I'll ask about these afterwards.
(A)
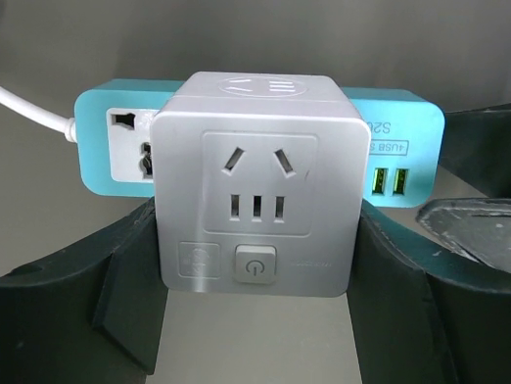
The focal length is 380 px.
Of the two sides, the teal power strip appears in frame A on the right.
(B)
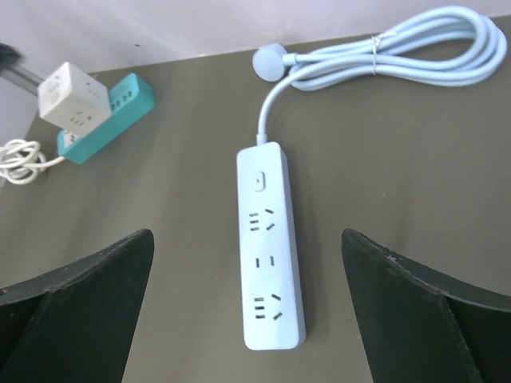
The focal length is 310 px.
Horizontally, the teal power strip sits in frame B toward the left.
